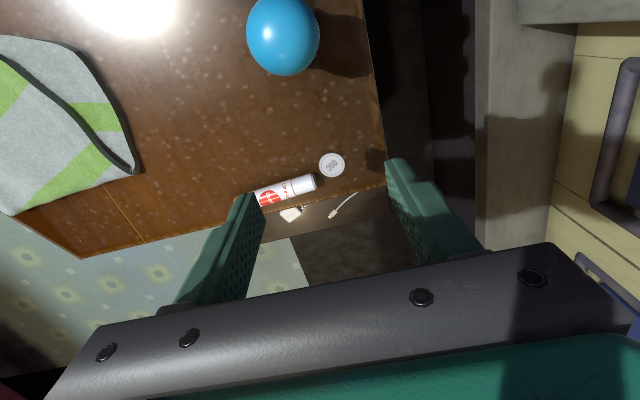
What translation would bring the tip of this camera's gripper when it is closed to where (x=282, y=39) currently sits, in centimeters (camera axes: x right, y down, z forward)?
(-2.0, -7.9, -0.4)

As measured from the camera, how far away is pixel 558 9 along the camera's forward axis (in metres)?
0.295

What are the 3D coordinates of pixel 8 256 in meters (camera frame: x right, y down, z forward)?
(-1.304, 0.237, 1.198)

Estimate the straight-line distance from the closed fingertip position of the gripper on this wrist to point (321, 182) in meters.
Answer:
0.145

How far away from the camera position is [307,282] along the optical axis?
1292 mm

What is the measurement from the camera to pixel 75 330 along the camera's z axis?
1448mm

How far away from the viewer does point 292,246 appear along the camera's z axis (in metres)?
1.186

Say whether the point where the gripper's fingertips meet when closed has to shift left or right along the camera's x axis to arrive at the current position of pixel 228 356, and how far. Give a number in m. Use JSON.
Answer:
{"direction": "left", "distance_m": 0.019}

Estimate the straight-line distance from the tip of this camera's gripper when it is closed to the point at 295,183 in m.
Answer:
0.131

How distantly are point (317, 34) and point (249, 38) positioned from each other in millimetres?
38

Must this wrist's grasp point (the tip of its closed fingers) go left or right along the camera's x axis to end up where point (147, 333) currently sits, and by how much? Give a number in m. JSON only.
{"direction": "left", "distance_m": 0.041}

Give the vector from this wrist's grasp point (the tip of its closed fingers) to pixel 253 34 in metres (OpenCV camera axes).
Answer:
(-0.036, -0.083, -0.003)

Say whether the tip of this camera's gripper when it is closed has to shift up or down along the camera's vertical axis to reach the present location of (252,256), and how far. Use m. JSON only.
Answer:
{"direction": "down", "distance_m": 0.030}

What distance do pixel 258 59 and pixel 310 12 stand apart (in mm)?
38

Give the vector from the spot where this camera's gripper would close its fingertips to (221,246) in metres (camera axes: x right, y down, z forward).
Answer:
(-0.040, 0.022, -0.039)

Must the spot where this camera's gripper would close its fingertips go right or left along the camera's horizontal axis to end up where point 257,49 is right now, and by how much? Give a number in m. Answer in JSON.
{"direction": "left", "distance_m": 0.034}

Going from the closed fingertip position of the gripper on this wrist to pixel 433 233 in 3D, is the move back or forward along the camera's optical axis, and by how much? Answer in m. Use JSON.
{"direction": "back", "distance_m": 0.063}

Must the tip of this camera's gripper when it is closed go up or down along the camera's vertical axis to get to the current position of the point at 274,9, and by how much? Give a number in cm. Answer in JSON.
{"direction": "up", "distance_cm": 9.2}

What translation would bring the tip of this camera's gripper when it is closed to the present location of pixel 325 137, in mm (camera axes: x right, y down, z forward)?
(4, -56, 120)

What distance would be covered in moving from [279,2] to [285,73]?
0.034 metres
